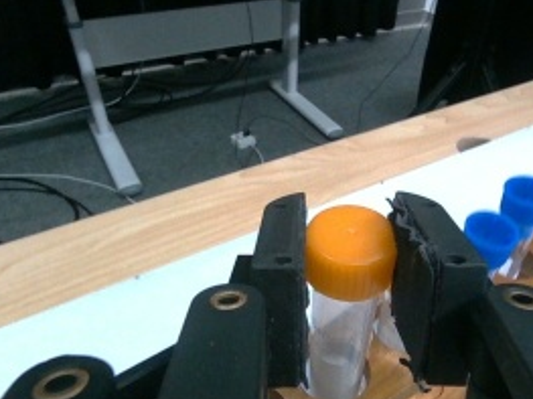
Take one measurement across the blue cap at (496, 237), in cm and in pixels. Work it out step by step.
True span ≈ 1.7 cm
Edge pixels: (478, 212), (510, 257)
Apparent span = √((510 - 478)² + (257 - 212)²) = 55 px
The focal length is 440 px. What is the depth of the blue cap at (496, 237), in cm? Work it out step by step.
Depth = focal length × true span / apparent span = 440 × 1.7 / 55 = 13.6 cm
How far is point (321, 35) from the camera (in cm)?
230.7
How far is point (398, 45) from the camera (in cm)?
243.4
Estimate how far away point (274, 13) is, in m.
1.636
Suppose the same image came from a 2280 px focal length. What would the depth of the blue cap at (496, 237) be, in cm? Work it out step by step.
Depth = focal length × true span / apparent span = 2280 × 1.7 / 55 = 70.5 cm
